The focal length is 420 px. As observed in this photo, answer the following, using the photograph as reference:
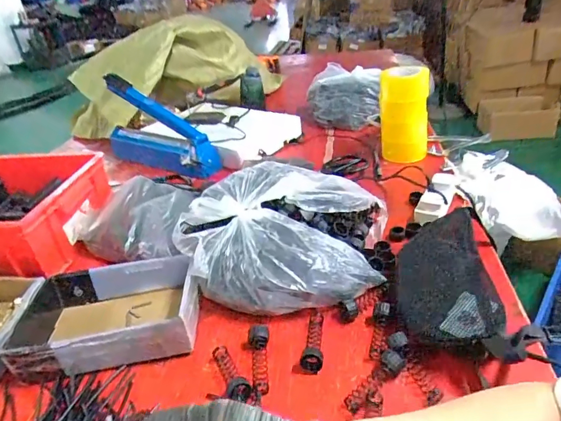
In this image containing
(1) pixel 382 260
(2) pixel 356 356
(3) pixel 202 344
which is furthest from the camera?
(1) pixel 382 260

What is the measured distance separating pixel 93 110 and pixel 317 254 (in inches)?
42.84

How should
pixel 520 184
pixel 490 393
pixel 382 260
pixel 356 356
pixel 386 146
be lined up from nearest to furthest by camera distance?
pixel 490 393
pixel 356 356
pixel 382 260
pixel 386 146
pixel 520 184

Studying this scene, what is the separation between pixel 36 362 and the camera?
2.015 ft

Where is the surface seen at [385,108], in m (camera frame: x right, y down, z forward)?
(0.268, -0.261, 1.053)

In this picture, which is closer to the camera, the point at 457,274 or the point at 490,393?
the point at 490,393

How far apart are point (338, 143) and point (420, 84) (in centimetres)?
27.8

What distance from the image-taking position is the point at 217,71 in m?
1.51

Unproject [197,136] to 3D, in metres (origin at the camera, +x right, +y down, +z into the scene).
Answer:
(-0.213, -0.192, 1.115)

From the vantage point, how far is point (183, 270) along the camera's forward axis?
2.524 ft

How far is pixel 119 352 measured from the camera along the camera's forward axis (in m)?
0.63

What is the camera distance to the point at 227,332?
0.67 m

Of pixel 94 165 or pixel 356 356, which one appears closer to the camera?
pixel 356 356

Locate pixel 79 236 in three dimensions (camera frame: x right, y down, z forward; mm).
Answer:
(-408, 53, 902)

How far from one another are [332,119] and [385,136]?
0.722 feet

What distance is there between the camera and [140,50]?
4.378ft

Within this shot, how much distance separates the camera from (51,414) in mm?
572

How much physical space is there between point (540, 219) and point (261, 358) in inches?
52.08

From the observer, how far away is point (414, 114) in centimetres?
107.1

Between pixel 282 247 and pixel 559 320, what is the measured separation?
1333 mm

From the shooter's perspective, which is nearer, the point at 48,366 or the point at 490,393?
the point at 490,393

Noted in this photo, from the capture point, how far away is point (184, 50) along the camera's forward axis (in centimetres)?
148.8

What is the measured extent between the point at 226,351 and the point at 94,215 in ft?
1.63
